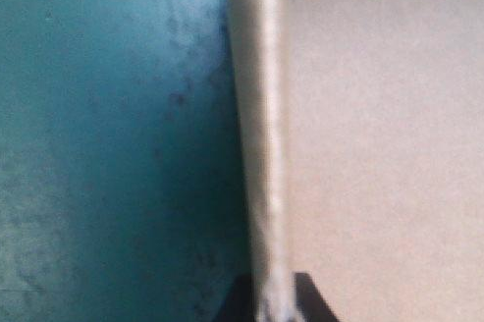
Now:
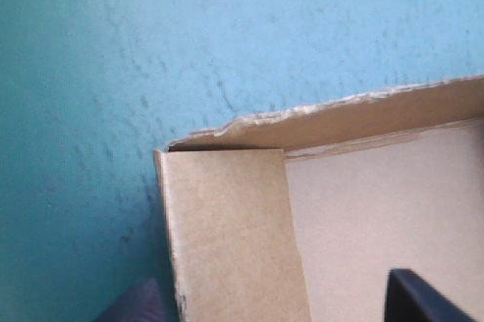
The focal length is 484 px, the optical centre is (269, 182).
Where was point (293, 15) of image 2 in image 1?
out of view
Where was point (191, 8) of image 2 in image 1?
out of view
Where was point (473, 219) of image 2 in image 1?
out of view
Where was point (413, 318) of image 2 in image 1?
on the gripper
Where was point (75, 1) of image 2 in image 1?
out of view
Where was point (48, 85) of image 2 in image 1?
out of view
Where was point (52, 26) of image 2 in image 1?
out of view
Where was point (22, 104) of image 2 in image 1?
out of view
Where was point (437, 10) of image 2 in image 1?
out of view
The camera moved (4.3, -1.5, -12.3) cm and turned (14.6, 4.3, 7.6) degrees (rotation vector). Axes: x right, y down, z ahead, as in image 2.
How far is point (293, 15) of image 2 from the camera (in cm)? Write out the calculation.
Match in image 1: out of view, so can't triangulate
Estimated depth ≈ 31.4 cm
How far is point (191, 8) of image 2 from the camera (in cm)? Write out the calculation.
Match in image 1: out of view, so can't triangulate
Estimated depth ≈ 30.0 cm
